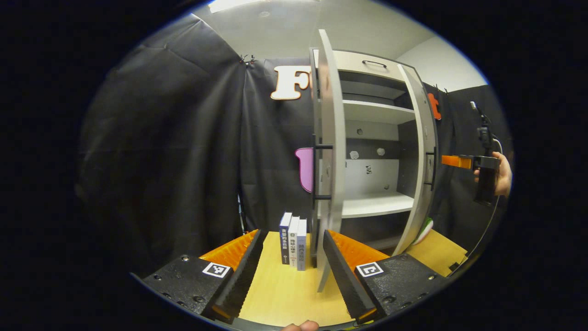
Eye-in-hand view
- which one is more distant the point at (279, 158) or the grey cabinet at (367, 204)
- The point at (279, 158)
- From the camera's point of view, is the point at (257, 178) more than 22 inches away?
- Yes
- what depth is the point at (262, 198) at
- About 34.0 inches
